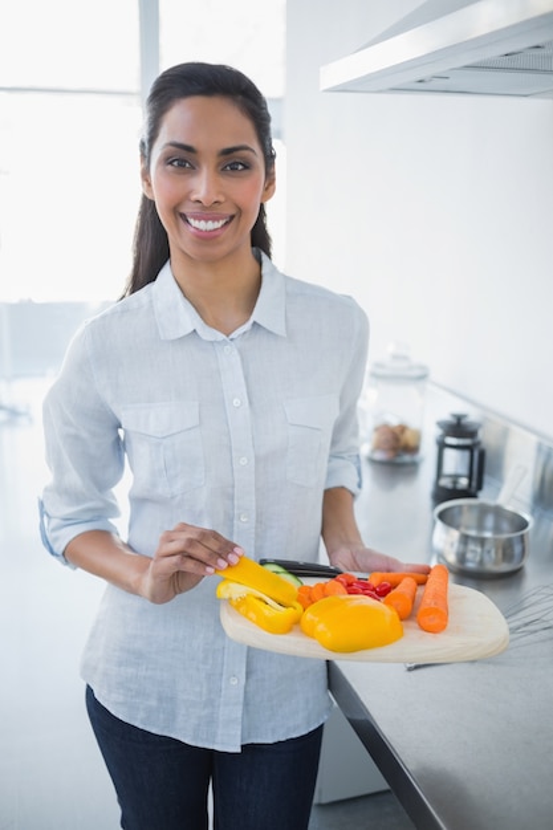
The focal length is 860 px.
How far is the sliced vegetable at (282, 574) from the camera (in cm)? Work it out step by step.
Edge pixels: (266, 563), (301, 585)
Real span ≈ 5.0 cm
Span in the image = √((301 - 266)² + (585 - 563)²) = 41 px
Depth = focal length · real span / span in the image = 860 · 5.0 / 41 = 104.9 cm
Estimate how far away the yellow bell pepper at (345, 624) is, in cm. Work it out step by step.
Edge pixels: (300, 623), (402, 624)
Real span ≈ 11.0 cm
Span in the image = √((402 - 300)² + (624 - 623)²) = 102 px
Depth = focal length · real span / span in the image = 860 · 11.0 / 102 = 92.7 cm
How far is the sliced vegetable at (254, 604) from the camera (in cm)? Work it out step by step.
Edge pixels: (216, 595), (297, 624)
Real span ≈ 9.6 cm
Span in the image = √((297 - 216)² + (624 - 595)²) = 86 px
Depth = focal length · real span / span in the image = 860 · 9.6 / 86 = 96.0 cm
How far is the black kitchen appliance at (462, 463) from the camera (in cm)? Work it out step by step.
Edge pixels: (461, 413), (456, 499)
Real span ≈ 17.6 cm
Span in the image = √((461 - 456)² + (499 - 413)²) = 86 px
Depth = focal length · real span / span in the image = 860 · 17.6 / 86 = 176.0 cm
